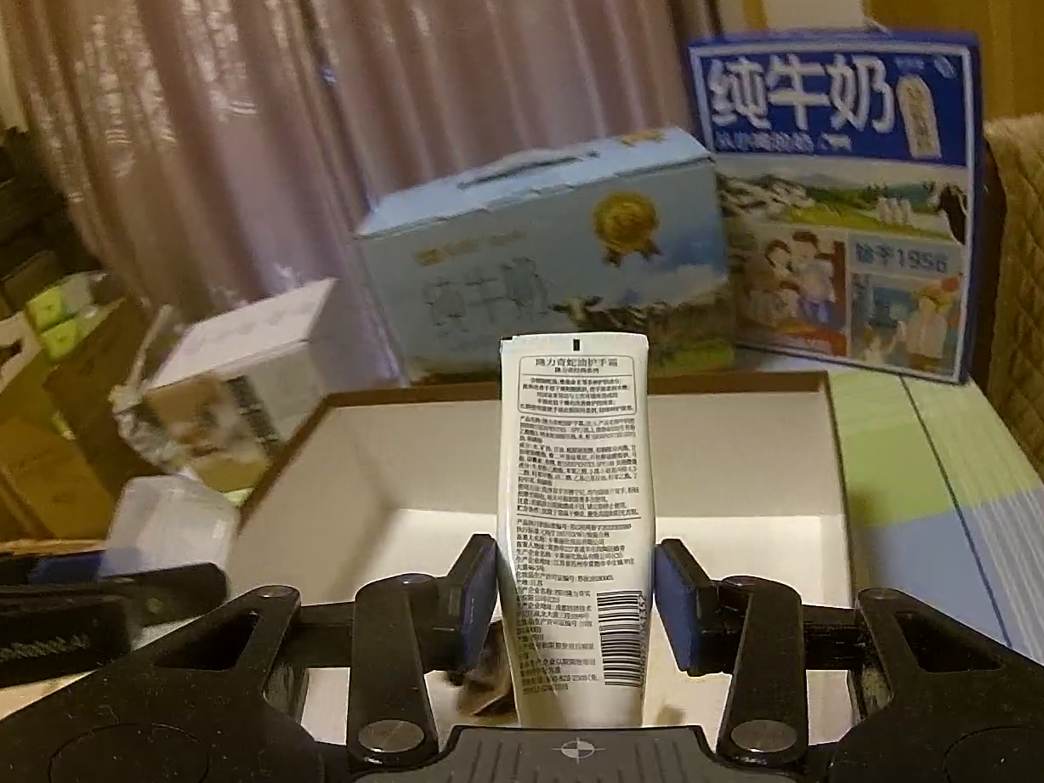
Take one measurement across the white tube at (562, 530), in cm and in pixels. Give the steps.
True span ≈ 3.2 cm
Opposite edges: (498, 530), (654, 530)
Span in pixels = 654 − 498 = 156 px
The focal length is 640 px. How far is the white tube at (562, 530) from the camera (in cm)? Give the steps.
Distance from the camera = focal length × true span ÷ span in pixels = 640 × 3.2 ÷ 156 = 13.1 cm
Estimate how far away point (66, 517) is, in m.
0.982
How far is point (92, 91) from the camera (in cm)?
118.5
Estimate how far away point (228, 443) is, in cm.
52.9
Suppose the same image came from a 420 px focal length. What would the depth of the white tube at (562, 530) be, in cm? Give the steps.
Distance from the camera = focal length × true span ÷ span in pixels = 420 × 3.2 ÷ 156 = 8.6 cm
